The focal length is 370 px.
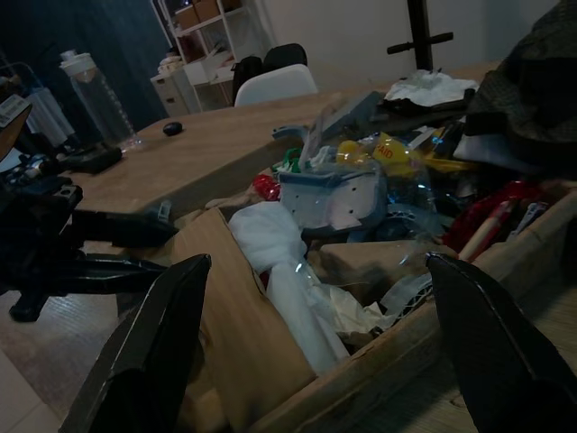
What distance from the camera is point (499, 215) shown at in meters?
0.184

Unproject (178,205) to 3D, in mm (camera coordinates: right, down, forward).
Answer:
(-106, -6, 346)

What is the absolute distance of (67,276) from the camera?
0.635ft

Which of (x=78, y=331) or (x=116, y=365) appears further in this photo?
(x=78, y=331)

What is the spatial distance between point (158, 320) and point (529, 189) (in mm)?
192

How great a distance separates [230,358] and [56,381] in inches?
7.71

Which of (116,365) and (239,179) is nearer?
(116,365)

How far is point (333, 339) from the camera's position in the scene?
0.500 ft

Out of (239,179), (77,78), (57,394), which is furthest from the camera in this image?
(77,78)

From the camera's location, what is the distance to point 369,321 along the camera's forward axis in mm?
165

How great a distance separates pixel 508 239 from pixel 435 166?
69mm

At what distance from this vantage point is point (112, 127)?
84.8cm

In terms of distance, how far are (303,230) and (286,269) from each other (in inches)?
1.69

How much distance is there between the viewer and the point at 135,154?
0.803 metres

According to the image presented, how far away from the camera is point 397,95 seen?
30.0 cm

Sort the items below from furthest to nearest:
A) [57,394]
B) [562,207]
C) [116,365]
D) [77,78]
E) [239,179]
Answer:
[77,78] > [239,179] > [57,394] > [562,207] > [116,365]

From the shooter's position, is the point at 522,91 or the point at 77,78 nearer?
the point at 522,91

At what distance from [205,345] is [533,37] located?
229 millimetres

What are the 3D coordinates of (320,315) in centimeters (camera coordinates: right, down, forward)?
(1.4, 4.7, 16.3)

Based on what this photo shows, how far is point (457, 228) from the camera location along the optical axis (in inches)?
7.63

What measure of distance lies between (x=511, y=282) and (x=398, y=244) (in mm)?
55

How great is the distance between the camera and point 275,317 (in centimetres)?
15.5

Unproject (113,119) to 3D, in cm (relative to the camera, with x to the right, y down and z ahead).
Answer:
(-41.5, -21.6, 84.2)
